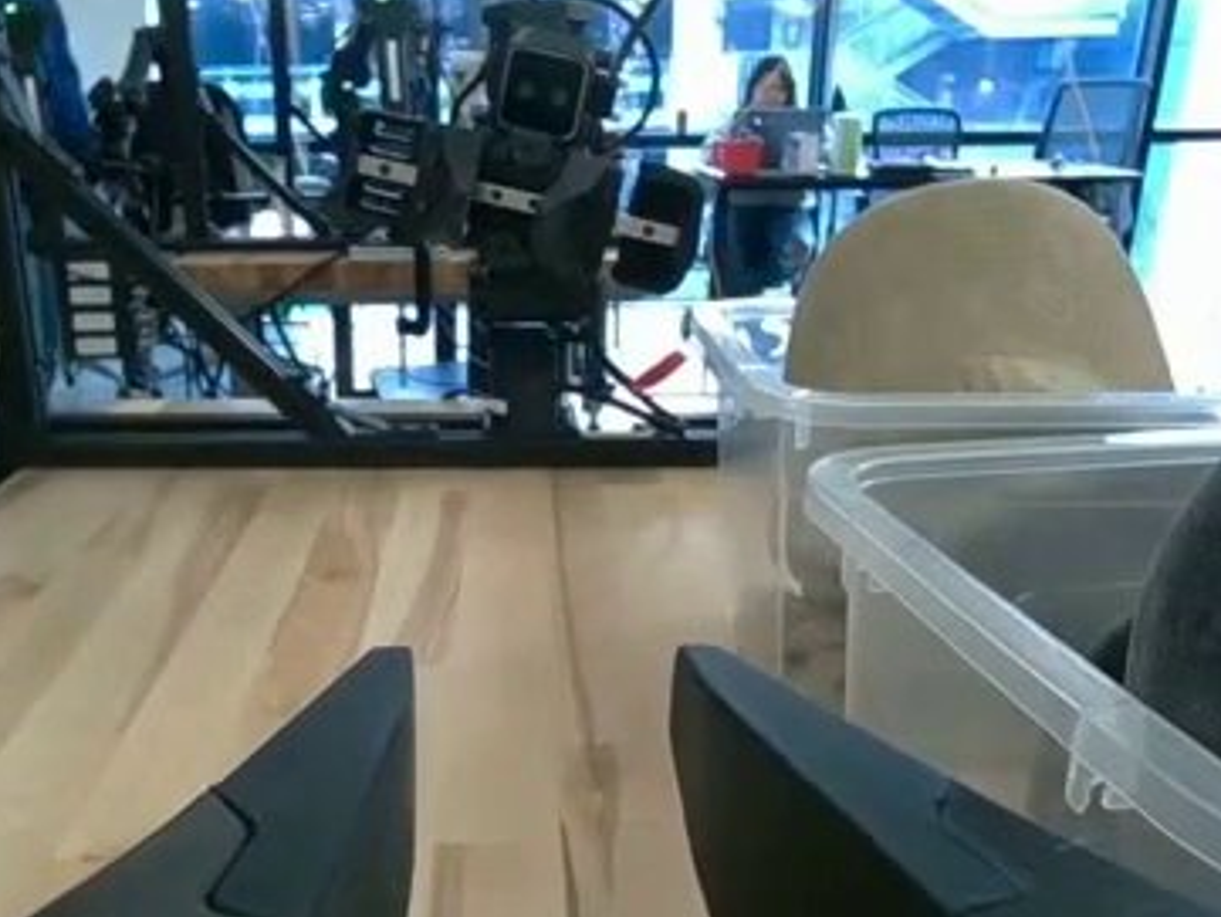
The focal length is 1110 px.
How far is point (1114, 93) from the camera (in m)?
3.905
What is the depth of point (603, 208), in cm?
56.4
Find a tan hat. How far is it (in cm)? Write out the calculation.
Position in the image: (975, 292)
Edge pixels: (806, 285), (1138, 285)
Size in the image = 1138 − 806 = 332 px
Actual size ≈ 13.0 cm
Depth = focal length × actual size / size in the image = 1110 × 13.0 / 332 = 43.5 cm
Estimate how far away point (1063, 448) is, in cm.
29.9
